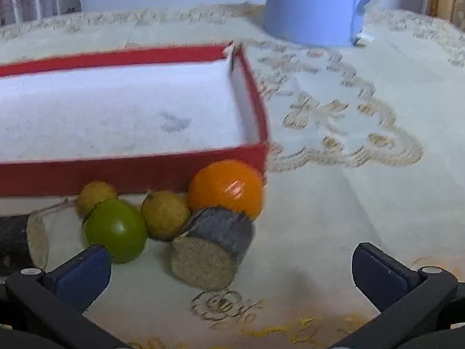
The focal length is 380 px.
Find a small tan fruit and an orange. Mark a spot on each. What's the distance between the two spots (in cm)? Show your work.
Small tan fruit: pixel (164, 214), depth ≈ 20.3 cm
Orange: pixel (227, 186), depth ≈ 20.0 cm
Offset in the image plane ≈ 3.8 cm
Depth offset = 20.3 - 20.0 = 0.3 cm
Total distance = √(offset in the image plane² + depth offset²) = √(3.8² + 0.3²) = 3.8 cm
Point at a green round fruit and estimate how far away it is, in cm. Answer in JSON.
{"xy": [114, 229], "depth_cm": 18.7}
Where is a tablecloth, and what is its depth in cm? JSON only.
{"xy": [411, 175], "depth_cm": 26.8}
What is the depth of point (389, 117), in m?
0.34
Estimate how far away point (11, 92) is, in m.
0.36
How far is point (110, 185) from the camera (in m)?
0.23
